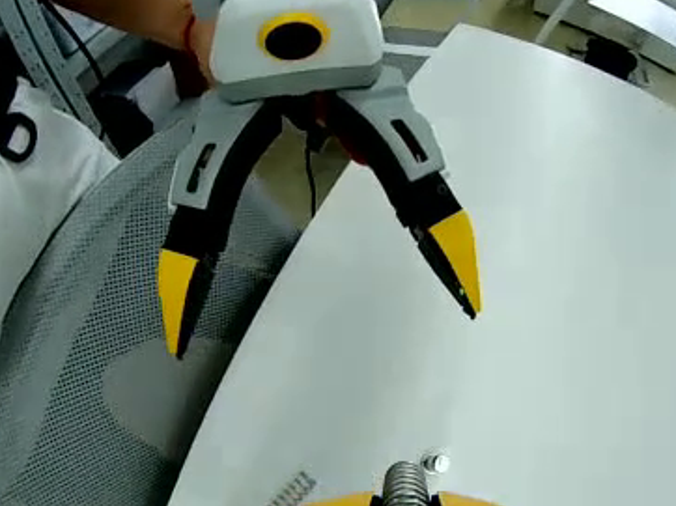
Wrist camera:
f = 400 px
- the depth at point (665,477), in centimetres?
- 20.7 cm.
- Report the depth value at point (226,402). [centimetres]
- 29.6 cm.
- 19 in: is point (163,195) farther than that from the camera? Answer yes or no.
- No.
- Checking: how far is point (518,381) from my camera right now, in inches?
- 10.9 in.
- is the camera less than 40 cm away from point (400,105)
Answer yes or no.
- Yes.
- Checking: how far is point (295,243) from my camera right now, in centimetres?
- 38.0 cm.
